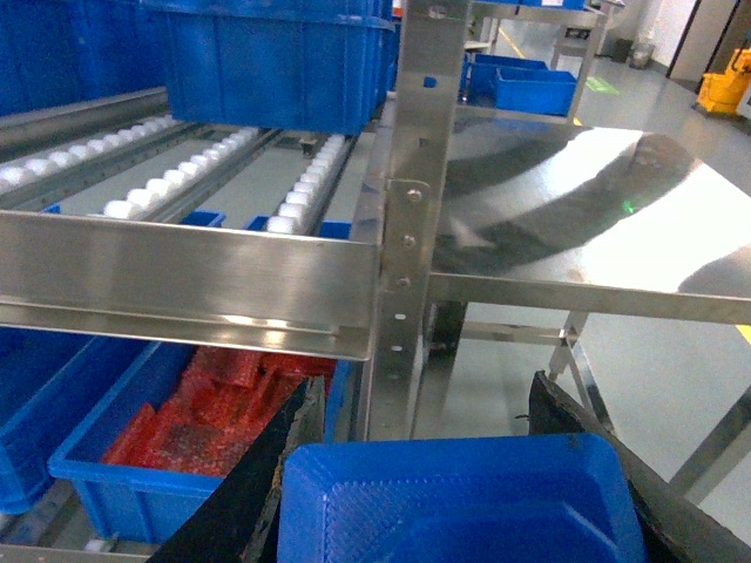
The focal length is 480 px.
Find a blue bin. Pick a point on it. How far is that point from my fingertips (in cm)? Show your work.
Where the fingertips would meet: at (427, 401), depth ≈ 10.0 cm
Blue bin: at (249, 52), depth ≈ 70.9 cm
Ahead = object depth - fingertip depth = 70.9 - 10.0 = 60.9 cm
Right of the fingertips ≈ -21.4 cm
Down from the fingertips ≈ -38.7 cm
Total distance = √(ahead² + right² + down²) = √(60.9² + (-21.4)² + (-38.7)²) = 75.3 cm
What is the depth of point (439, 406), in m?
0.69
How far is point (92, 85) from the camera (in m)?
0.76
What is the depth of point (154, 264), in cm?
33.1
